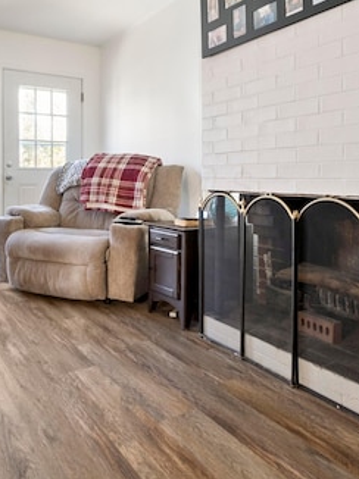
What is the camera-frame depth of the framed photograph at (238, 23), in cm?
196.5
